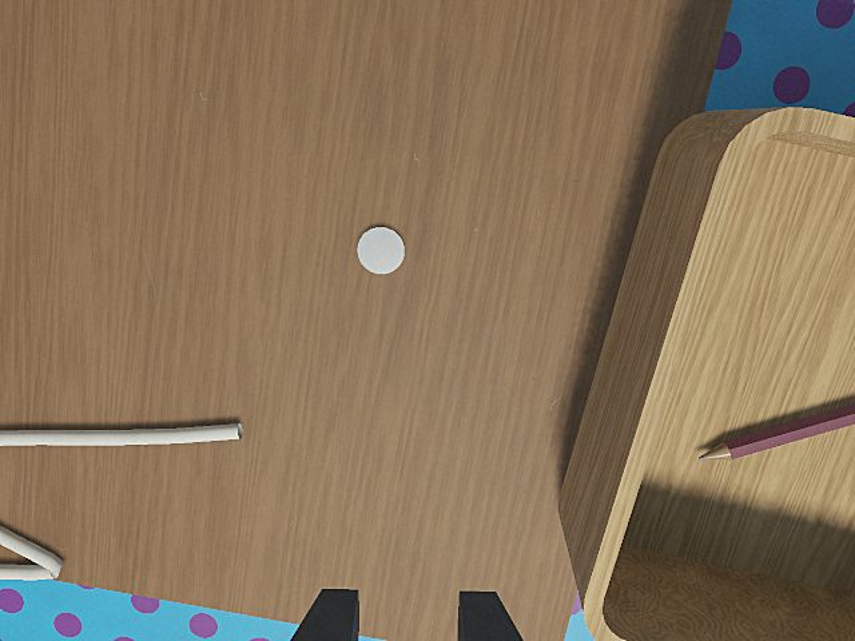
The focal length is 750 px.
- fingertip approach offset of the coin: 20 centimeters
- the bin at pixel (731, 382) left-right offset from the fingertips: Right 13 centimeters
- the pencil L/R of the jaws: Right
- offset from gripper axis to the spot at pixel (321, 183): Left 4 centimeters, up 2 centimeters
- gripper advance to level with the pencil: 18 centimeters
